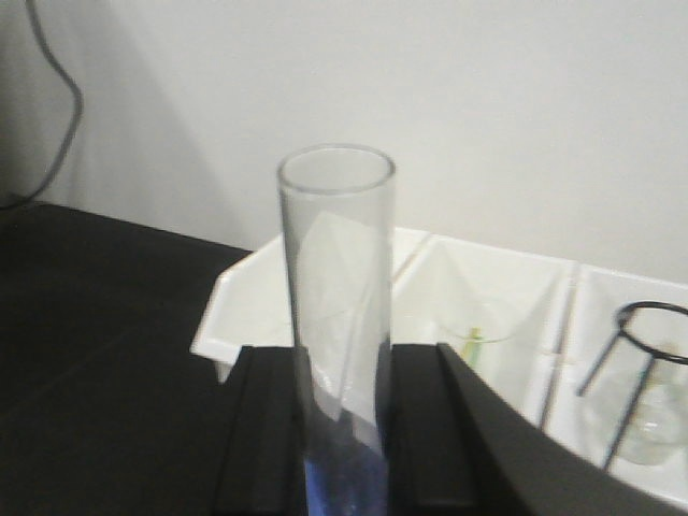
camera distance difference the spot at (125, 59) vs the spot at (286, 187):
72 cm.
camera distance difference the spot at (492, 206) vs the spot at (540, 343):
19 cm.
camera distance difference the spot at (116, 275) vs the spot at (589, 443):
37 cm.
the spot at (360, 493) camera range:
10 cm.
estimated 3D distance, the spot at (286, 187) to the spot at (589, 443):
42 cm.
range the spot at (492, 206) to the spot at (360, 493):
58 cm.
